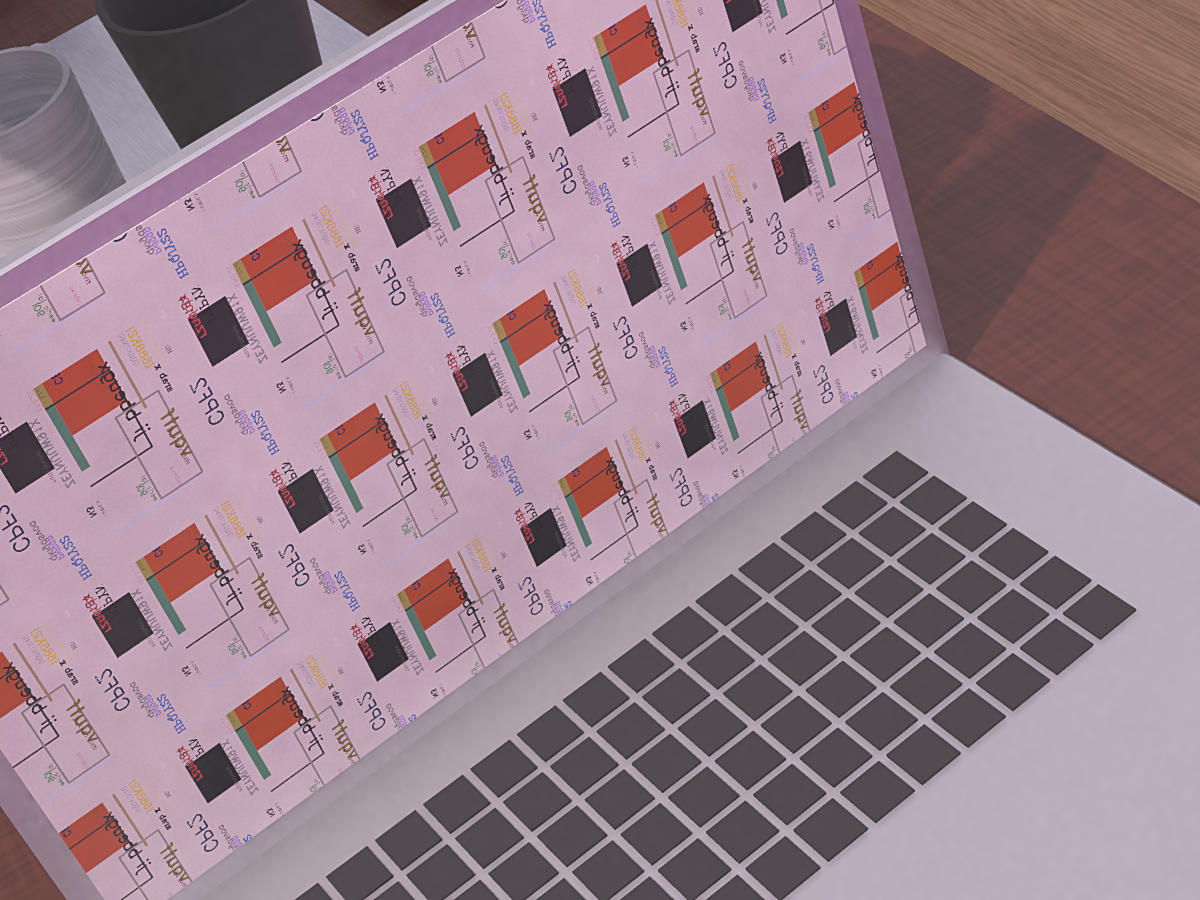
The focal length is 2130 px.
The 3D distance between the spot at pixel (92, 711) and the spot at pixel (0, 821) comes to 13.5 centimeters.
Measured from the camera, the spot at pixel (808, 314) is 73.0 centimeters away.
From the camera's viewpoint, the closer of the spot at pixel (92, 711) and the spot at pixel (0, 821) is the spot at pixel (92, 711).
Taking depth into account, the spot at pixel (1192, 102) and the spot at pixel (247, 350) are 147.2 centimeters apart.
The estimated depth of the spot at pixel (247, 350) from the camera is 61.1 centimeters.
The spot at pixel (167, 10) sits 93.2 centimeters from the camera.
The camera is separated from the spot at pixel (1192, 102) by 191.0 centimeters.
